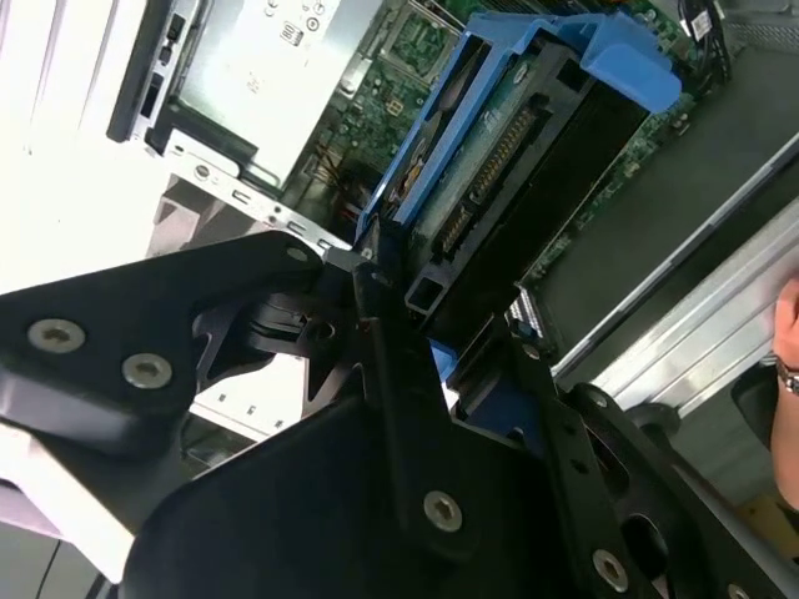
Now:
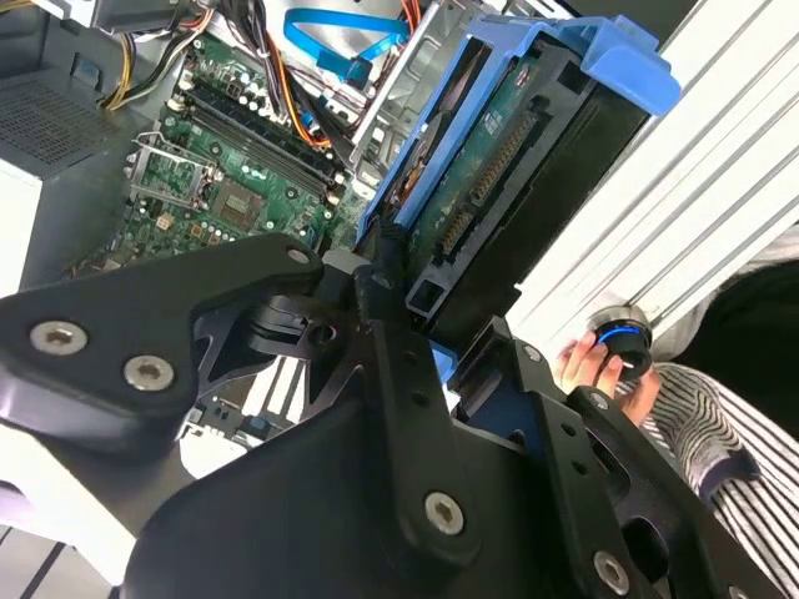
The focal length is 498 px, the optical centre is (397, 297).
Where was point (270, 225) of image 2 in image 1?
hidden
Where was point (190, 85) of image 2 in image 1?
out of view
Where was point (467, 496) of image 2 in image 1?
on the gripper
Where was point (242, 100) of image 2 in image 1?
out of view
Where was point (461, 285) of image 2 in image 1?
moved
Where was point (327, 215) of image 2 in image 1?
hidden
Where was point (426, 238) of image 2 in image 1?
moved
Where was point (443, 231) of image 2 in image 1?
moved
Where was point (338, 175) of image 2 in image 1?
hidden
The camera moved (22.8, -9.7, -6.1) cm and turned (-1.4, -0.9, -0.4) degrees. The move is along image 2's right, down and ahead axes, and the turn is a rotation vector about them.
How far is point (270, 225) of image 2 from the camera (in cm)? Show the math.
Same point in image 1: hidden, so can't triangulate
Depth by eye ≈ 47.0 cm
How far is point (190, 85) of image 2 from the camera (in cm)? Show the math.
Same point in image 1: out of view, so can't triangulate
Depth by eye ≈ 39.0 cm
